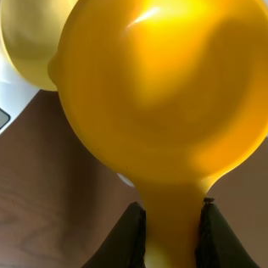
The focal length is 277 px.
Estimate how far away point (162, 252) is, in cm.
8.3
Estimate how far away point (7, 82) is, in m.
0.27
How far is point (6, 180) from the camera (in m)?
0.34
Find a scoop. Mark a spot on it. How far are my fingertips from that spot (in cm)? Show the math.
Where the fingertips would meet: pixel (173, 219), depth ≈ 9.5 cm
Scoop: pixel (170, 80), depth ≈ 10.0 cm
Forward = object depth - fingertip depth = 10.0 - 9.5 = 0.5 cm
Right of the fingertips ≈ -0.1 cm
Down from the fingertips ≈ -4.9 cm
Distance = √(forward² + right² + down²) = √(0.5² + (-0.1)² + (-4.9)²) = 4.9 cm
